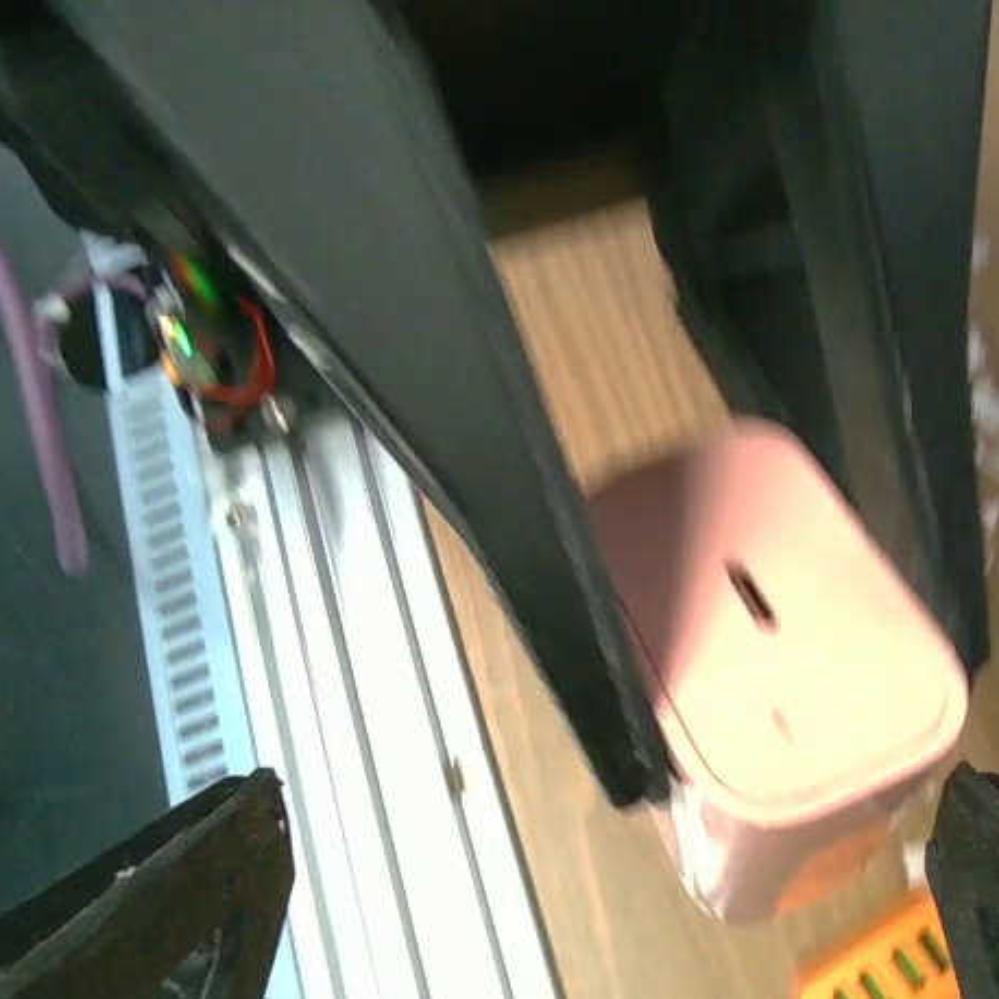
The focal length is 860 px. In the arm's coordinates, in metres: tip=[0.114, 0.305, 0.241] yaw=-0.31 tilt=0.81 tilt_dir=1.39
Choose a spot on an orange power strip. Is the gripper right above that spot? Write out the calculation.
Orange power strip: at (884, 991)
Where the gripper would land: (614, 820)
Error right in the picture ≈ 0.053 m
Error up in the picture ≈ -0.048 m
Picture right, in the arm's axes = (cos(yaw), sin(yaw)) = (cos(-0.31), sin(-0.31)) = (0.952, -0.305)
Picture up, in the arm's axes = (-sin(yaw), cos(yaw)) = (0.305, 0.952)
Move = error right × picture right + error up × picture up = 0.053 × (0.952, -0.305) + (-0.048) × (0.305, 0.952) = (0.036, -0.062) m
Target = tip + move = (0.114, 0.305) + (0.036, -0.062) = (0.150, 0.243) m
Distance to move = √(0.036² + (-0.062)²) = 0.072 m
Lined up (within 0.02 m)? 0.072 ≥ 0.02, so no
